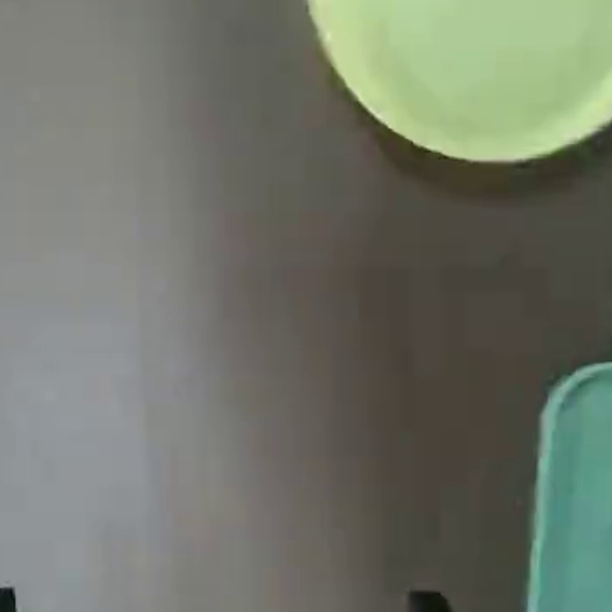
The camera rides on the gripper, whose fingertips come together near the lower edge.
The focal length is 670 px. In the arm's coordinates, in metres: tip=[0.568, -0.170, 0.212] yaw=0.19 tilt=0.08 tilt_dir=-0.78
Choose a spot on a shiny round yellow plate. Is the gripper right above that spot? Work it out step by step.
Shiny round yellow plate: pixel (486, 62)
Where the gripper would land: (225, 402)
Error right in the picture ~ 0.133 m
Error up in the picture ~ 0.174 m
Picture right, in the arm's axes = (cos(yaw), sin(yaw)) = (cos(0.19), sin(0.19)) = (0.982, 0.189)
Picture up, in the arm's axes = (-sin(yaw), cos(yaw)) = (-0.189, 0.982)
Move = error right * picture right + error up * picture up = 0.133 * (0.982, 0.189) + 0.174 * (-0.189, 0.982) = (0.098, 0.196) m
Target = tip + move = (0.568, -0.170) + (0.098, 0.196) = (0.666, 0.026) m
Length of the move = sqrt(0.098**2 + 0.196**2) = 0.219 m
Lined up (within 0.02 m)? 0.219 >= 0.02, so no
